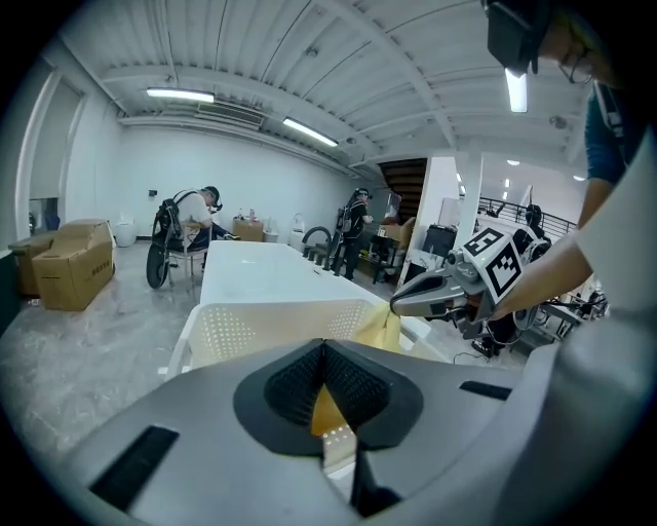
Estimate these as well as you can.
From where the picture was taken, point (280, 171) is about 3.72m away.
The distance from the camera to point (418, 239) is 3.00m.
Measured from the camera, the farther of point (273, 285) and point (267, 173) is point (267, 173).
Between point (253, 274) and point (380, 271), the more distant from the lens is point (380, 271).
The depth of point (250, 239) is 3.30m.
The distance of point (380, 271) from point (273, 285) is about 2.33m.
